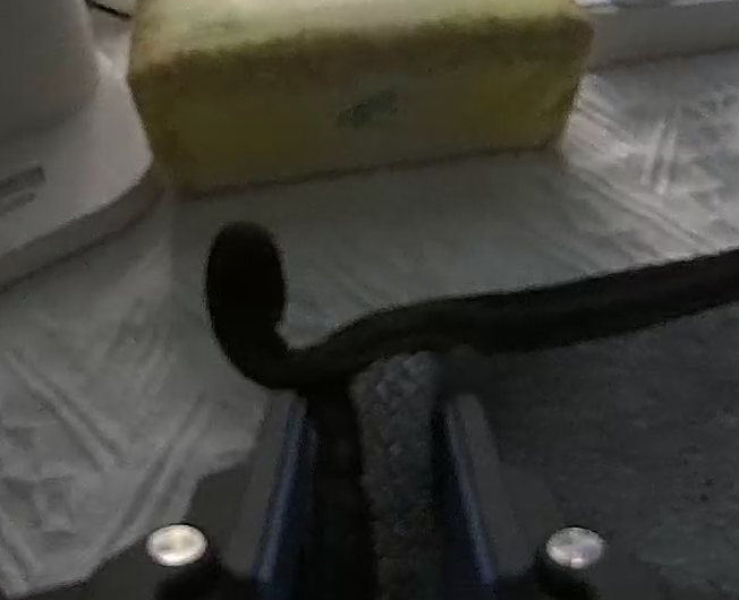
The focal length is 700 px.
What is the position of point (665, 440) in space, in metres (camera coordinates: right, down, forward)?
(0.061, 0.030, 0.133)

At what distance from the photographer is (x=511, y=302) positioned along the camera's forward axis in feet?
0.52

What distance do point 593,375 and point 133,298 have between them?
0.365 ft

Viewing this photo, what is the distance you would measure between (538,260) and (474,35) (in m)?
0.06

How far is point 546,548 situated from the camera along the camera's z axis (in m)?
0.08

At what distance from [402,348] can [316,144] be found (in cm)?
6.6

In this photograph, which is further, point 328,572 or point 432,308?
point 432,308

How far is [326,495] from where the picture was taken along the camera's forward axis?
12.1 centimetres

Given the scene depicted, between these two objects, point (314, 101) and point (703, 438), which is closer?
point (703, 438)

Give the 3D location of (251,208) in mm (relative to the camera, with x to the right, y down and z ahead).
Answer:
(-32, -25, 186)

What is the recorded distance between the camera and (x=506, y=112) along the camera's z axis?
185 millimetres

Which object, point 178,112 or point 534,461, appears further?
point 178,112

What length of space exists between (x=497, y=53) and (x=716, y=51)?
0.14m

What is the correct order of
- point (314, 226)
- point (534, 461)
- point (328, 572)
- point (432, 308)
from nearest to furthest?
1. point (328, 572)
2. point (534, 461)
3. point (432, 308)
4. point (314, 226)

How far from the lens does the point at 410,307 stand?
0.511 ft

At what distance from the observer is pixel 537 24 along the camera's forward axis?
0.539ft

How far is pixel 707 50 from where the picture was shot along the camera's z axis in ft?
0.79

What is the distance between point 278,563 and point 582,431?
0.257ft

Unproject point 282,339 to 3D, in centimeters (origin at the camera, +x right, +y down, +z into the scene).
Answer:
(-1.9, 0.9, 15.5)

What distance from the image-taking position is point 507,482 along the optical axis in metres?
0.09

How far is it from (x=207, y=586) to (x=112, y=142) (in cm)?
15.1

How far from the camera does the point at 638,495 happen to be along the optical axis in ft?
0.41

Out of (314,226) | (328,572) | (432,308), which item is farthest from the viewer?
(314,226)
